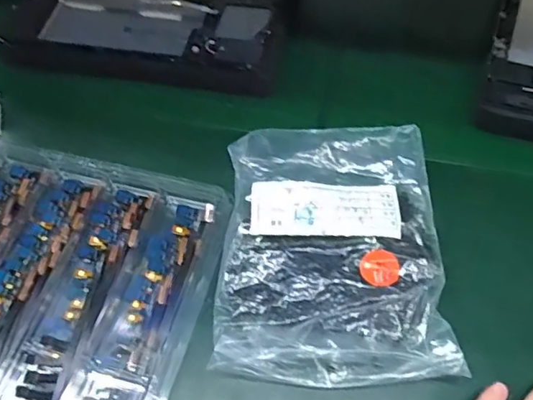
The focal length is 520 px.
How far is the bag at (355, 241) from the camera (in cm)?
33.4
